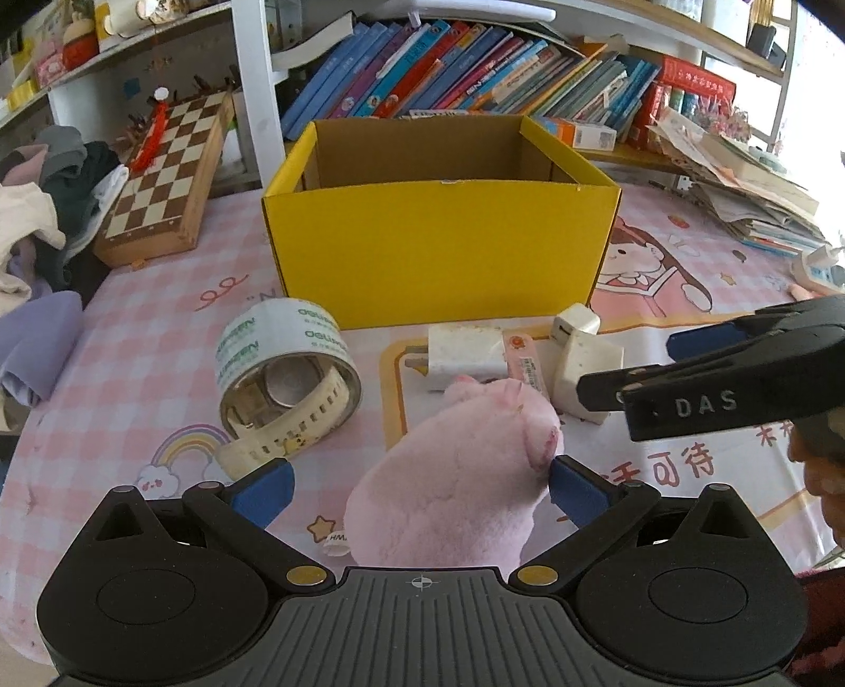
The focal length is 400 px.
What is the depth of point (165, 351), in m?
0.289
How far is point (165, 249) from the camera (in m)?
0.380
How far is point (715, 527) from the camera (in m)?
0.071
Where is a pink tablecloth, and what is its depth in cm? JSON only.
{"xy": [159, 339], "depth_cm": 30.0}
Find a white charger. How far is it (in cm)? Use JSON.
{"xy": [465, 354], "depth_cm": 24.9}
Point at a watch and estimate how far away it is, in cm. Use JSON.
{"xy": [288, 417], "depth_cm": 17.3}
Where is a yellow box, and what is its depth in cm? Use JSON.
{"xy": [443, 248], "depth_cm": 25.3}
